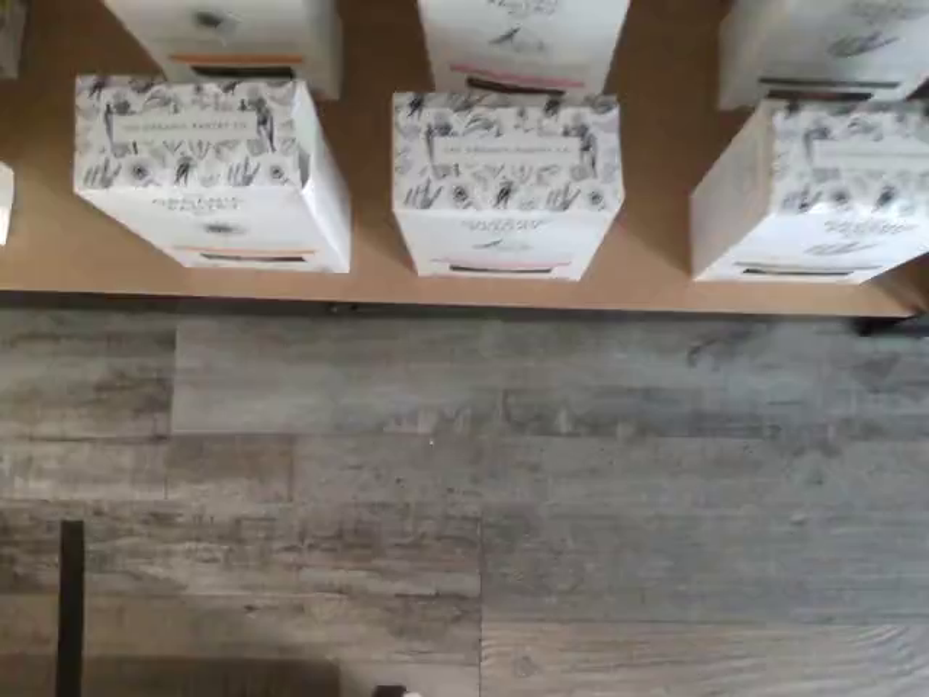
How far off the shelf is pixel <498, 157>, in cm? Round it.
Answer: It's 18cm up.
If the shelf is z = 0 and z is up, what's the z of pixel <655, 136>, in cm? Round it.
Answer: It's 0cm up.
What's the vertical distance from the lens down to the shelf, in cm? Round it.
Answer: The camera is at 63cm.
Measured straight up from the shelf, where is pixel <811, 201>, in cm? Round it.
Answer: Its height is 18cm.
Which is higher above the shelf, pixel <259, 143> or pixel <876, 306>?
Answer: It's pixel <259, 143>.
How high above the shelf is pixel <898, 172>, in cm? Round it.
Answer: Its height is 19cm.
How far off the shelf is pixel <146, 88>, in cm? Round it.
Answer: It's 19cm up.
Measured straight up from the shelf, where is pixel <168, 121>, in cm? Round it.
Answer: Its height is 19cm.
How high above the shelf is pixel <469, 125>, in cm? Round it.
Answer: It's 18cm up.
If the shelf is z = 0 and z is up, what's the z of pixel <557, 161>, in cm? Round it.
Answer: Its height is 18cm.
